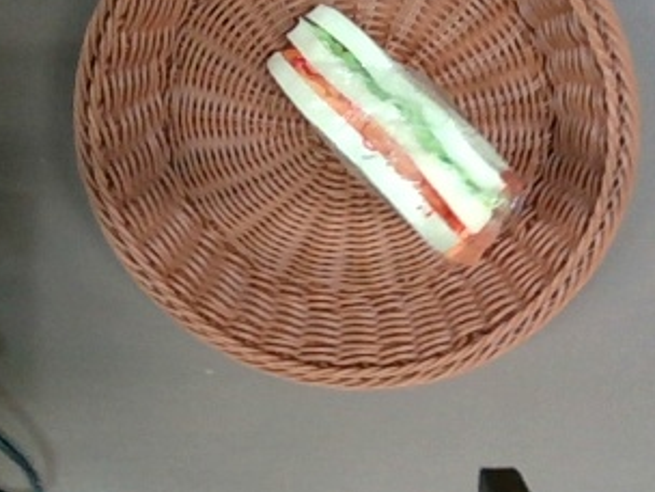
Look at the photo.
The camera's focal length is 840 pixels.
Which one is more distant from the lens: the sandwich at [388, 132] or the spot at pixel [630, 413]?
the spot at pixel [630, 413]
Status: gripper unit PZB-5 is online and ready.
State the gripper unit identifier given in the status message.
PZB-5
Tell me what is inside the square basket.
The basket is round rather than square, and it holds a wrapped sandwich.
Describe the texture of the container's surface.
Woven, wicker-like
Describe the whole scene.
A round, reddish-brown woven basket sits on a plain grey surface, with a sandwich in clear wrapping lying diagonally inside it. The sandwich shows white bread with green and orange-red fillings. A dark cable-like object is at the lower left edge, and a small black object is at the bottom edge.
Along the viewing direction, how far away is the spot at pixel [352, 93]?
40.3 centimeters
